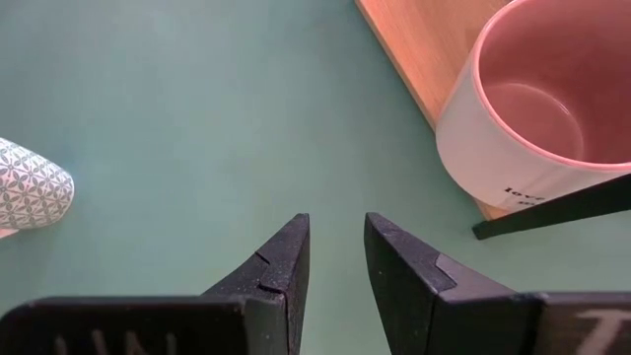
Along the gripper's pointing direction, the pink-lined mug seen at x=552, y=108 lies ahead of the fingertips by 12.3 cm.
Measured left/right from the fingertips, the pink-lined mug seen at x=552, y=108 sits 15.2 cm to the right.
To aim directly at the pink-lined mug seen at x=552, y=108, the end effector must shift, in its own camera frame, up.
